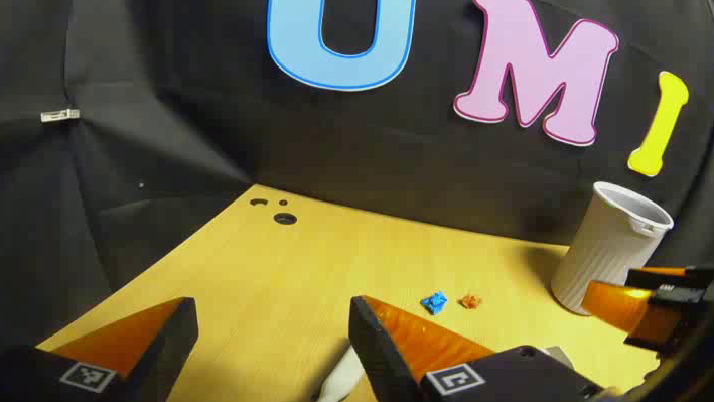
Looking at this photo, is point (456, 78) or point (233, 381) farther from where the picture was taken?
point (456, 78)
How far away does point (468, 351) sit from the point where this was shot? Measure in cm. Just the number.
11.0
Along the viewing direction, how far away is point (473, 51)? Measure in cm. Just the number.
53.1
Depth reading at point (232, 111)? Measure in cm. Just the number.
64.3
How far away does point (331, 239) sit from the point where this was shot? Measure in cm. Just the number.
66.7
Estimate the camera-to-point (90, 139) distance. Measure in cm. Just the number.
51.9
